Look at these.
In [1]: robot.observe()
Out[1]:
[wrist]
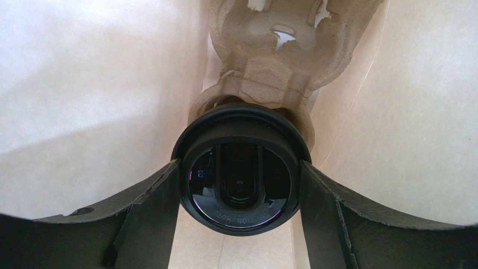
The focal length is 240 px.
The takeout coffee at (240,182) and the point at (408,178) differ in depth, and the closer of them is the takeout coffee at (240,182).
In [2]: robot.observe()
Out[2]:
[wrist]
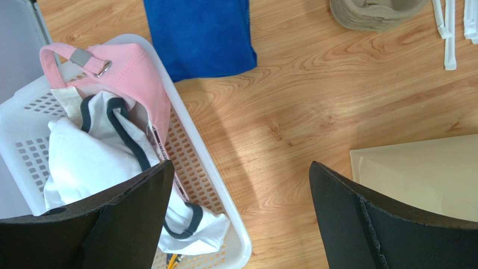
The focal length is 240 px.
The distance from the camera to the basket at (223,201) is 12.6 in.
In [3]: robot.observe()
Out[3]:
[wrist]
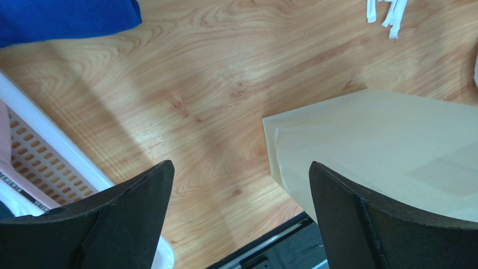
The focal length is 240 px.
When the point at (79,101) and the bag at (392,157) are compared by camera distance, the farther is the point at (79,101).
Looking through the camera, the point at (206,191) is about 15.3 in away.
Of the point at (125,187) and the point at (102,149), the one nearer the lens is the point at (125,187).
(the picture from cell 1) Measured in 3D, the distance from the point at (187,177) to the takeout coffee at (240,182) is 1.2 in.
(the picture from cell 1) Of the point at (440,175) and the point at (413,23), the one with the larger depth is the point at (440,175).
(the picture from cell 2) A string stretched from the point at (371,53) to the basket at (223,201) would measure 12.8 in.
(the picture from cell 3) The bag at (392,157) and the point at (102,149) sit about 13.2 in from each other.
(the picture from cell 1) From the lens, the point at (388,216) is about 2.8 in away.
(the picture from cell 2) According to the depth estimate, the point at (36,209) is 13.5 in from the camera.
